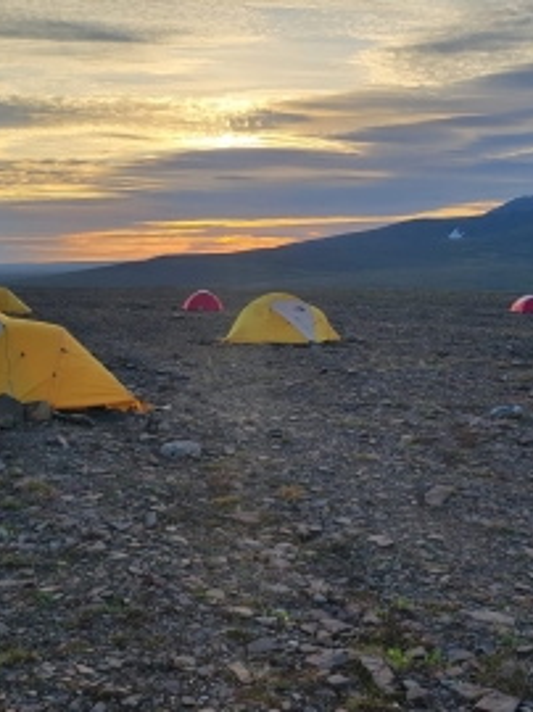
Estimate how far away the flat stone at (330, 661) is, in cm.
591.8
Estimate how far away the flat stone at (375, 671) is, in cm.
573.4
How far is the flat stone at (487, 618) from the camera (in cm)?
673.0
